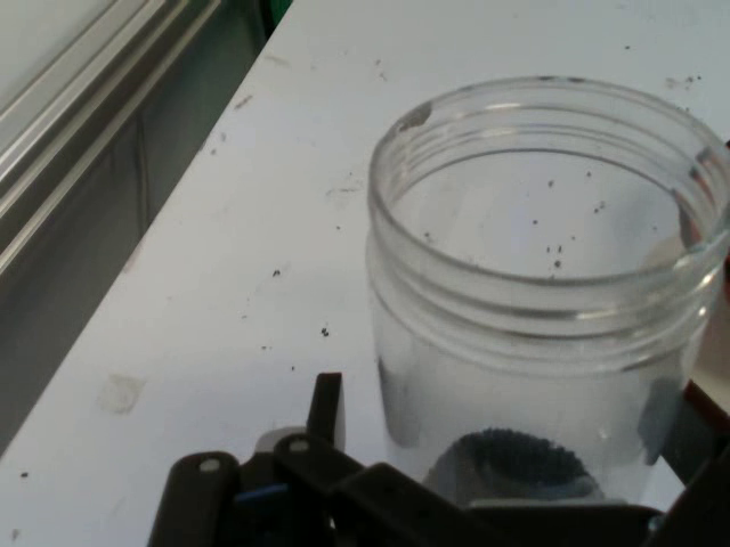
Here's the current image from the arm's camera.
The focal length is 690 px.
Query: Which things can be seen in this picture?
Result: A clear open jar, dark granules, black gripper parts, a white surface and metal rails are in view.
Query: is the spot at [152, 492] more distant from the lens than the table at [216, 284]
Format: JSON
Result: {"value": false}
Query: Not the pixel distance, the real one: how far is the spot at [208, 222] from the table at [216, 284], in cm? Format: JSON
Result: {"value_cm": 5.0}
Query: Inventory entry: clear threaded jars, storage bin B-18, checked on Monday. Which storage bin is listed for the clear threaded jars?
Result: The jars are listed in storage bin B-18.
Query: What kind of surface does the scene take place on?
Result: A white tabletop with dark specks
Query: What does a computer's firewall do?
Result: It filters network traffic to block unwanted connections.
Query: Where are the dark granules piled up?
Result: Inside the clear jar
